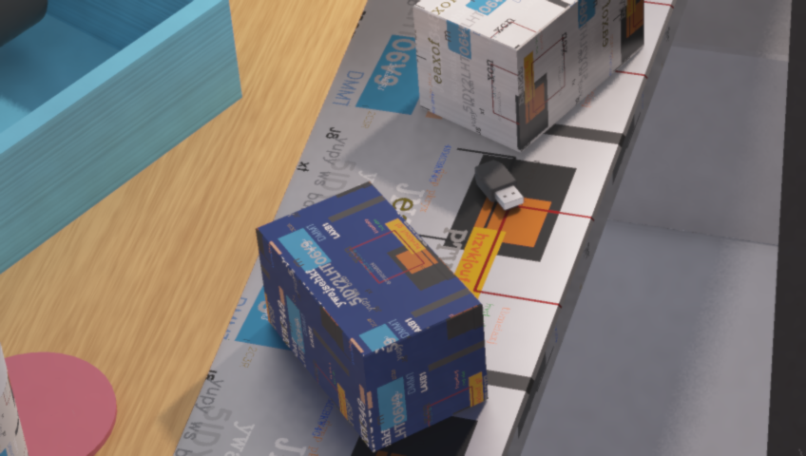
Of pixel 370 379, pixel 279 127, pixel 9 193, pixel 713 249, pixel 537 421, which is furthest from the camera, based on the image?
pixel 713 249

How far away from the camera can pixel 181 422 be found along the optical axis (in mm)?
1201

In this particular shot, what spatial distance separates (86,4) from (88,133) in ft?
0.519

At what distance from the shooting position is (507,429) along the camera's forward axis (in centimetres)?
118.4

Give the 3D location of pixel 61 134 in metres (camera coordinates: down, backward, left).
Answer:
(-0.052, -1.290, 0.189)

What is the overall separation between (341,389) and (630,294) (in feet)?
4.210

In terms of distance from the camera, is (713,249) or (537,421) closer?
(537,421)

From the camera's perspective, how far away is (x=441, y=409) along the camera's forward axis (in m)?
1.186

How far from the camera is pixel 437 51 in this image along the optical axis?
1.346m

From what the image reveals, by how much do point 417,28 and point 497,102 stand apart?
0.209ft

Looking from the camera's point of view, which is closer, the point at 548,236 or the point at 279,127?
the point at 548,236

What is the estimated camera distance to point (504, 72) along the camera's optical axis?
1.317 m

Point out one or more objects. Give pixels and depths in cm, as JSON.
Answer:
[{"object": "USB stick", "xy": [498, 184], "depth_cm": 131.3}]

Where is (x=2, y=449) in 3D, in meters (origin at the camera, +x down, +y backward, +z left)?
(0.102, -1.067, 0.184)

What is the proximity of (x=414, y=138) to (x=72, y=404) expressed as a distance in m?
0.277

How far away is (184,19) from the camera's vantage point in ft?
4.397

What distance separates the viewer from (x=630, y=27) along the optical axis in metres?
1.394

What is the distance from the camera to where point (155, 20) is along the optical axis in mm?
1397
